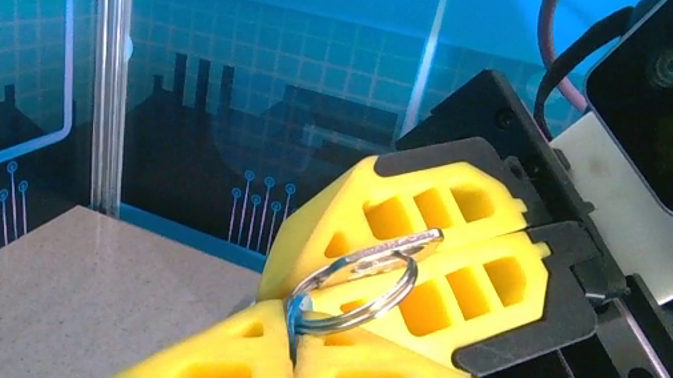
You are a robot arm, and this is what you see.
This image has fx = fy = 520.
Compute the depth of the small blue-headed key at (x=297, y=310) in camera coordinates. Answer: 0.088 m
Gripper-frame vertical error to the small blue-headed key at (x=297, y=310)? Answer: up by 0.008 m
